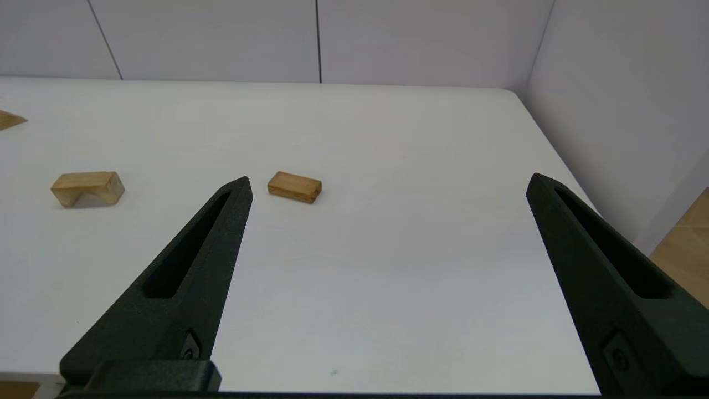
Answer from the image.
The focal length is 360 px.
Depth ordering question: the spot at pixel 345,60 in front of the spot at pixel 651,134 relative to the camera?

nope

So how far away from us is the spot at pixel 659,172 in this picture in cm? Answer in a sentence.

It's roughly 35.6 cm from the lens.

From this vantage point, how far off is the spot at pixel 407,41 in cm? Tell me briefly.

60.3 cm from the camera.

Which is closer to where the photo was taken from, the spot at pixel 301,97 or the spot at pixel 508,311? Answer in a sentence.

The spot at pixel 508,311 is in front.

Looking at this photo, what's the depth of the spot at pixel 421,317 in cm? Tell me briefly.

29.1 cm from the camera.

